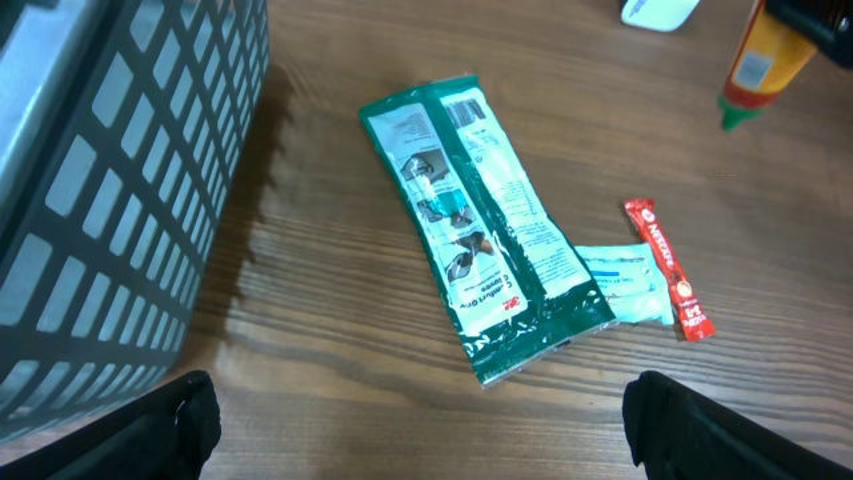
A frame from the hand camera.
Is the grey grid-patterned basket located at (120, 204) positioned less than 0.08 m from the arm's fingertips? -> Nope
